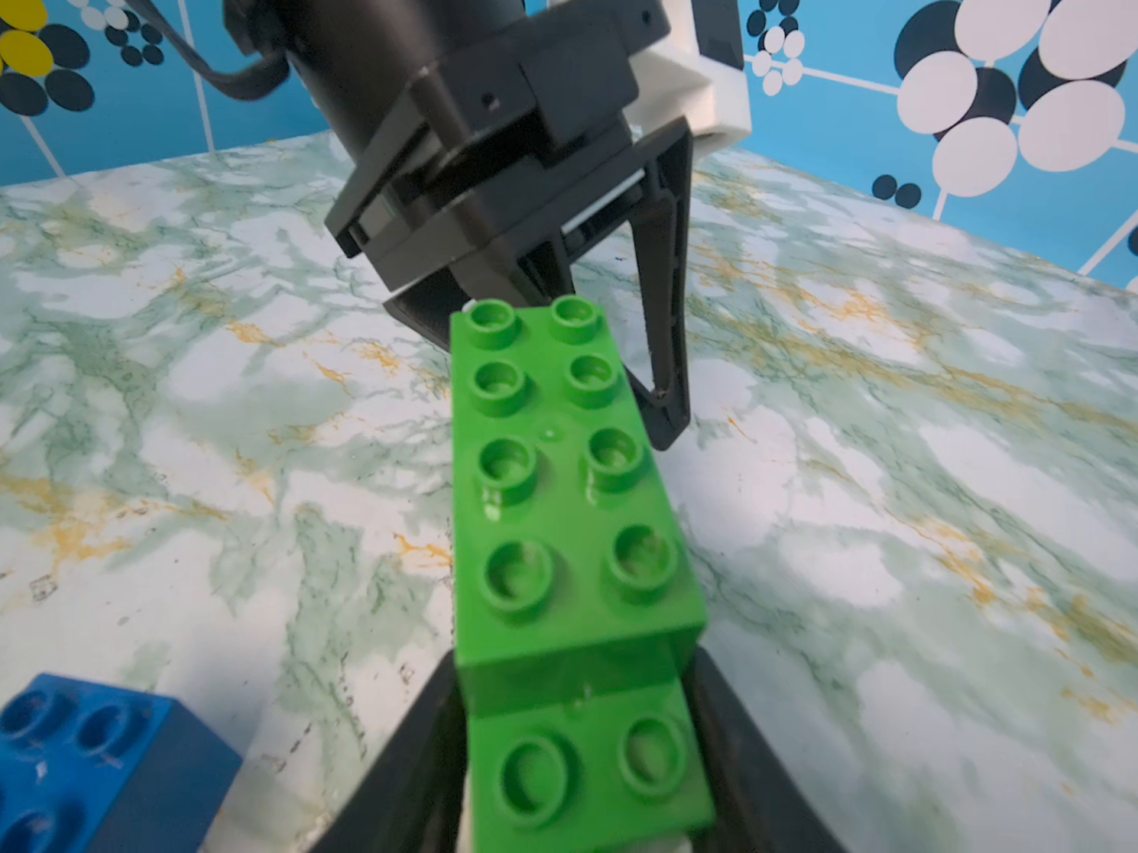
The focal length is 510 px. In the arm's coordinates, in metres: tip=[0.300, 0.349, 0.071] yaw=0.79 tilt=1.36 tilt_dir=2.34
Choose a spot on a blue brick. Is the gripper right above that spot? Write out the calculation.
Blue brick: at (62, 761)
Spot straight below the gripper: (564, 677)
Gap right in the image ≈ -0.093 m
Gap up in the image ≈ -0.009 m
Image right, in the arm's axes = (cos(yaw), sin(yaw)) = (cos(0.79), sin(0.79)) = (0.704, 0.710)
Image up, in the arm's axes = (-sin(yaw), cos(yaw)) = (-0.710, 0.704)
Move = gap right × image right + gap up × image up = -0.093 × (0.704, 0.710) + (-0.009) × (-0.710, 0.704) = (-0.059, -0.072) m
New position = tip + move = (0.300, 0.349) + (-0.059, -0.072) = (0.241, 0.277) m
Length of the move = √((-0.059)² + (-0.072)²) = 0.093 m
Lined up (within 0.02 m)? 0.093 ≥ 0.02, so no
